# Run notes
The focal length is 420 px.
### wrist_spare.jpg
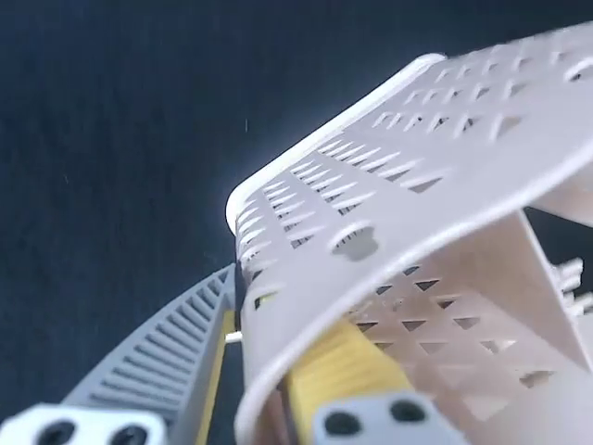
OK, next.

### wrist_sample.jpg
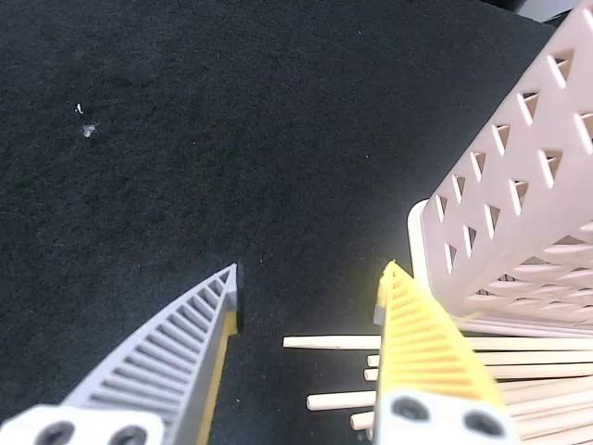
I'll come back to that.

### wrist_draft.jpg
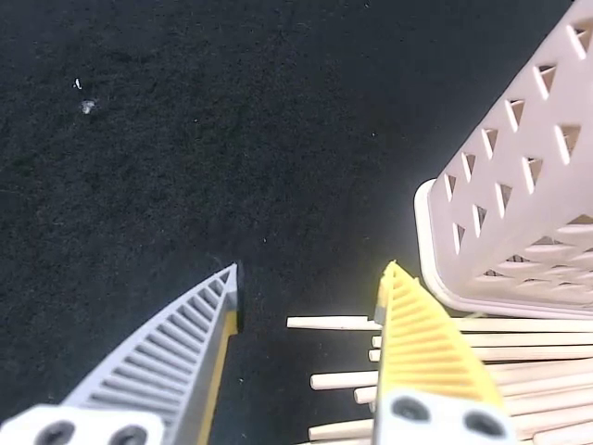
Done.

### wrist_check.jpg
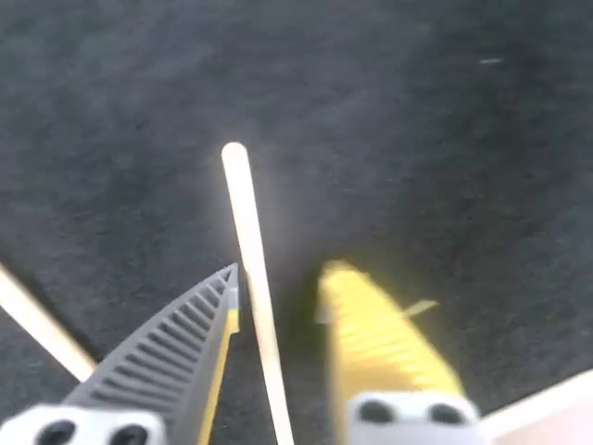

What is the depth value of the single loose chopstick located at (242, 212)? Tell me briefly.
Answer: Somewhere near 12.3 centimetres.
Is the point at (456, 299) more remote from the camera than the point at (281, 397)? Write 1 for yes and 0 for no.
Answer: 0
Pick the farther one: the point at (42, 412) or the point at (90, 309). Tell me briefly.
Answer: The point at (90, 309) is more distant.
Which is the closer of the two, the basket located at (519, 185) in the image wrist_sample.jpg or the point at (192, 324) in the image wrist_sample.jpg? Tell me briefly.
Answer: The point at (192, 324) in the image wrist_sample.jpg is closest.
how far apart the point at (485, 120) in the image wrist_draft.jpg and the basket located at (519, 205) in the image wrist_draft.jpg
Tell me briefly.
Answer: That's roughly 4.2 centimetres.
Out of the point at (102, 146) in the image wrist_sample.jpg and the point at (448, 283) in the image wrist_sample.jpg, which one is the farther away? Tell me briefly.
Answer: It would be the point at (102, 146) in the image wrist_sample.jpg.
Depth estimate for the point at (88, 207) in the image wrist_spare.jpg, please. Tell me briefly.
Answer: It's roughly 23.0 centimetres from the lens.
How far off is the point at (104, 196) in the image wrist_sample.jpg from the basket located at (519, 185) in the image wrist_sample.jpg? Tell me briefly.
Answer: They're about 18.3 centimetres apart.
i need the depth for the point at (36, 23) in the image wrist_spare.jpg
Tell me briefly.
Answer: Looks like 21.3 centimetres.
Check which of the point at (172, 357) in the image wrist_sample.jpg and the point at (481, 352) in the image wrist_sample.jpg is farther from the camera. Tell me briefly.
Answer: Farther: the point at (481, 352) in the image wrist_sample.jpg
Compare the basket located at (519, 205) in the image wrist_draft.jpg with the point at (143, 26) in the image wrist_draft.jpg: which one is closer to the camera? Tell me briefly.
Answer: Looks like the basket located at (519, 205) in the image wrist_draft.jpg.
